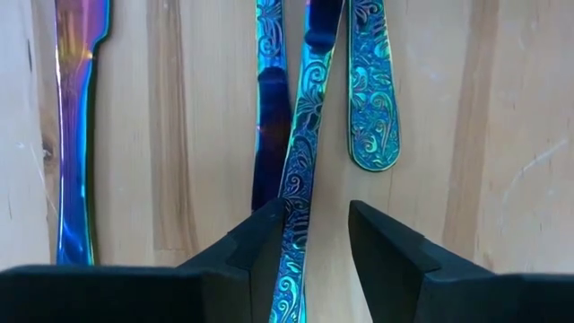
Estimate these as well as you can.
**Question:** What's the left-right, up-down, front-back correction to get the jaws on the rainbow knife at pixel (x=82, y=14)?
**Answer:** Left 8.6 cm, then up 7.1 cm, then forward 2.1 cm

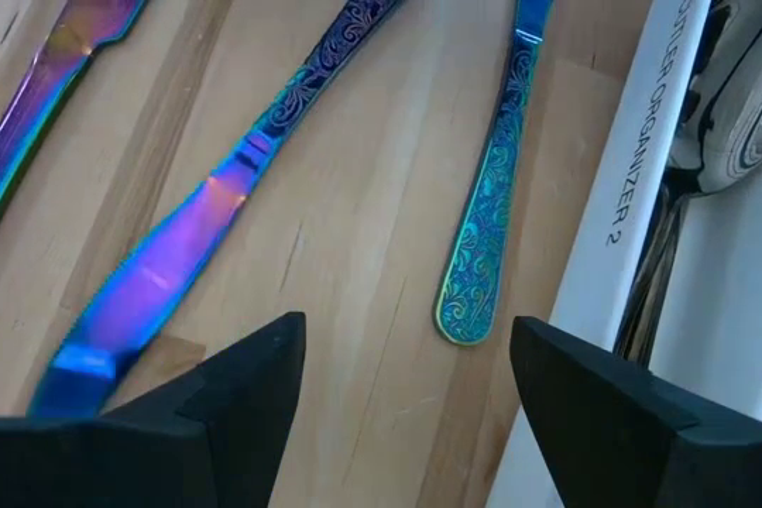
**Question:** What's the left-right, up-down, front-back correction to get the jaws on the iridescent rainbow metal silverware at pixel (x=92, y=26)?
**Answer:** Left 9.7 cm, then up 7.6 cm, then forward 6.1 cm

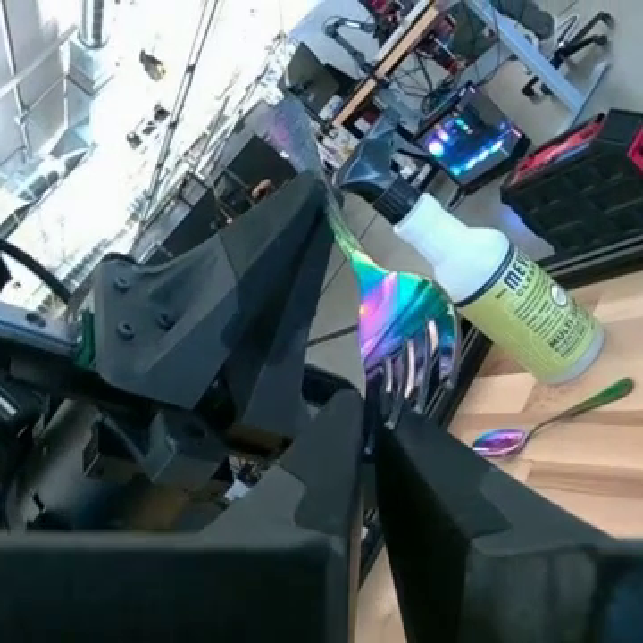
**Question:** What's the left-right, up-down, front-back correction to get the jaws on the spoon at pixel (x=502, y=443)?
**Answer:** Right 14.1 cm, then down 20.6 cm, then forward 30.8 cm

